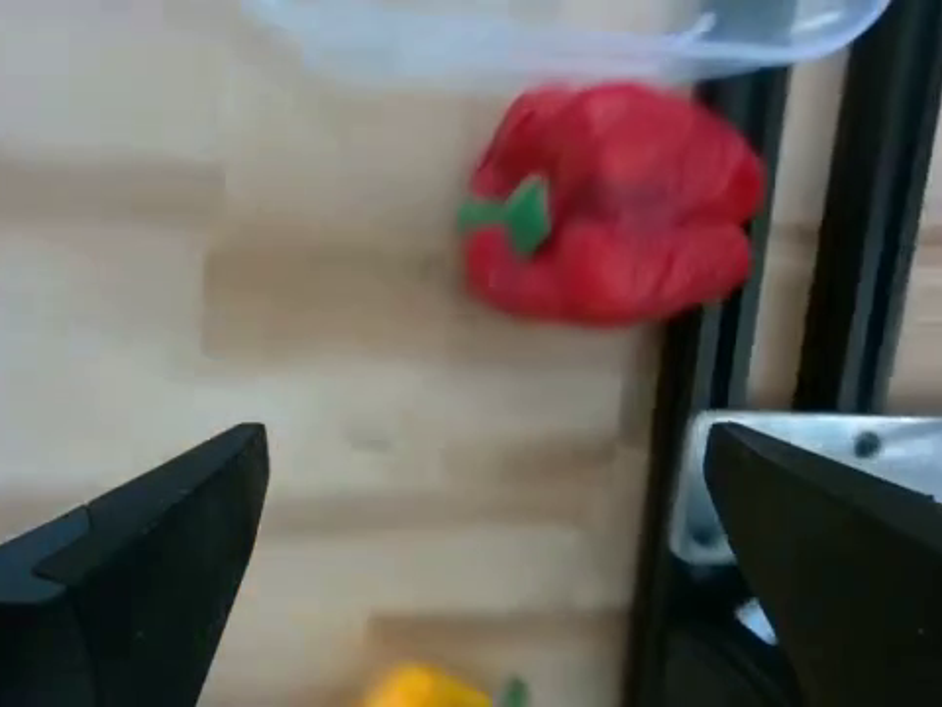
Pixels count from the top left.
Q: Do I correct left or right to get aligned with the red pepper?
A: right
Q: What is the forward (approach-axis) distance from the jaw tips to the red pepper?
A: approx. 7.0 cm
